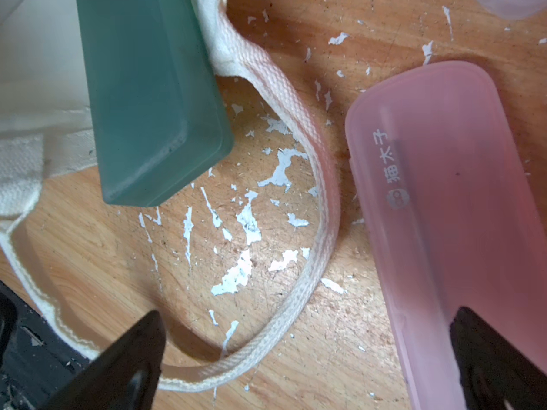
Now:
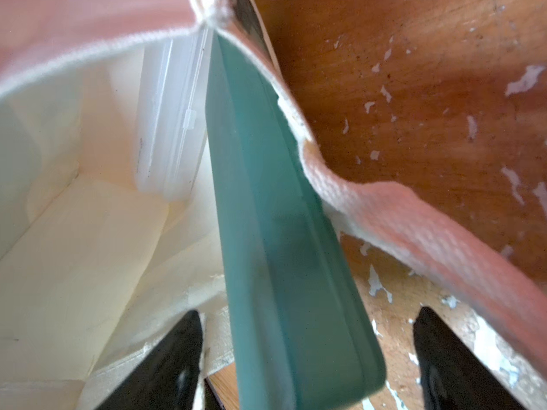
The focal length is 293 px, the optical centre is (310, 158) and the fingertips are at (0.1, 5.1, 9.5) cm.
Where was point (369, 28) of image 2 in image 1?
out of view
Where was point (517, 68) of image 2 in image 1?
[337, 31]
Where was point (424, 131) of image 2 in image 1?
[281, 48]
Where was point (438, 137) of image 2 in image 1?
[289, 55]
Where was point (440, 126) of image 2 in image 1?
[292, 48]
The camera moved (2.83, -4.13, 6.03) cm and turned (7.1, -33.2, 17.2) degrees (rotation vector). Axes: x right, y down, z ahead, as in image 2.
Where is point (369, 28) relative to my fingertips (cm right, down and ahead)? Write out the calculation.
Same point in image 1: out of view, so can't triangulate
Estimated depth ≈ 14.5 cm
Right of the camera ≈ 3.0 cm
Down from the camera ≈ -6.0 cm
Offset = (right, down, depth) - fingertips = (3.0, -6.0, 14.5) - (0.1, 5.1, 9.5) = (2.9, -11.1, 5.0) cm
Is that point where the fingertips would close? no
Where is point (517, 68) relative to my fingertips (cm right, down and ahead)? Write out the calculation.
Same point in image 1: (337, 31)
Lens distortion: small, but non-square pixels can throw off triangulation
Estimated depth ≈ 9.6 cm
Right of the camera ≈ 6.8 cm
Down from the camera ≈ -2.7 cm
Offset = (right, down, depth) - fingertips = (6.8, -2.7, 9.6) - (0.1, 5.1, 9.5) = (6.7, -7.8, 0.1) cm
Is that point where the fingertips would close? no
